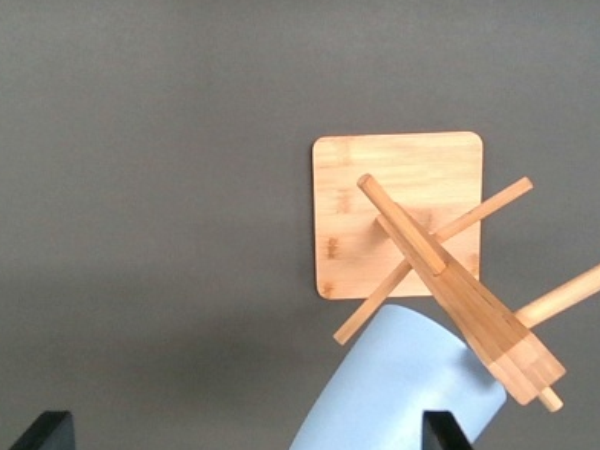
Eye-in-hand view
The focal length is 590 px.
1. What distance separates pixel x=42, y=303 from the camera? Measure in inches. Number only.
23.5
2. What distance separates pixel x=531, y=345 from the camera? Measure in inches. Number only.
9.9
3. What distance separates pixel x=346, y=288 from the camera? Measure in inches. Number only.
23.4
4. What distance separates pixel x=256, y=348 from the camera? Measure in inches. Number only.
24.2
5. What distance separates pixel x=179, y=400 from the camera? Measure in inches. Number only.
24.5
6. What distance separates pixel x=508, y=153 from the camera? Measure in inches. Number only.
23.0
